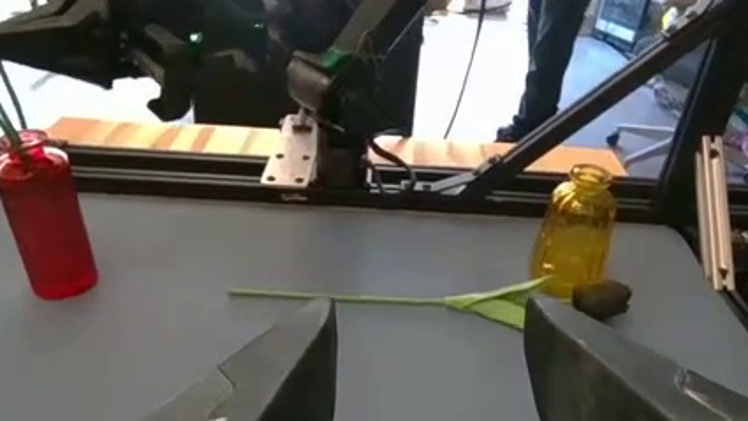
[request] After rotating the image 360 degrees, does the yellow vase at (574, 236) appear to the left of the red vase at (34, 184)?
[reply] no
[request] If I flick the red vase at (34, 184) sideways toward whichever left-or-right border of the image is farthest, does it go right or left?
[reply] right
